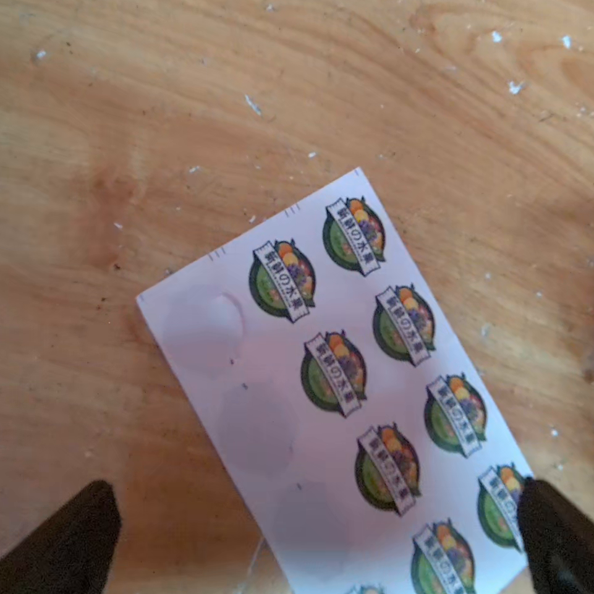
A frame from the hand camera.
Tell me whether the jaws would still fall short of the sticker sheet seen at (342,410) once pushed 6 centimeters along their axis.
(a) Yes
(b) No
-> (b)
